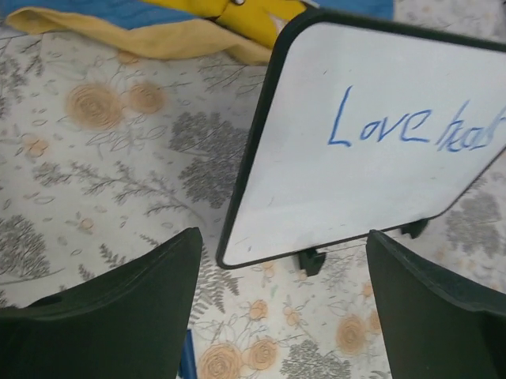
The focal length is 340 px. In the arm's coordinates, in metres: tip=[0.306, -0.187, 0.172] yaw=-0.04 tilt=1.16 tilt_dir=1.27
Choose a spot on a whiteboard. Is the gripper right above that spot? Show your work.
Whiteboard: at (396, 104)
Spot straight below the gripper: (185, 250)
Error right in the image ≈ 0.085 m
Error up in the image ≈ 0.088 m
Image right, in the arm's axes = (cos(yaw), sin(yaw)) = (cos(-0.04), sin(-0.04)) = (0.999, -0.040)
Image up, in the arm's axes = (-sin(yaw), cos(yaw)) = (0.040, 0.999)
Move = error right · image right + error up · image up = 0.085 · (0.999, -0.040) + 0.088 · (0.040, 0.999) = (0.088, 0.085) m
Goal = tip + move = (0.306, -0.187) + (0.088, 0.085) = (0.394, -0.102) m
Length of the move = √(0.088² + 0.085²) = 0.122 m
Lined up (within 0.02 m)? 0.122 ≥ 0.02, so no
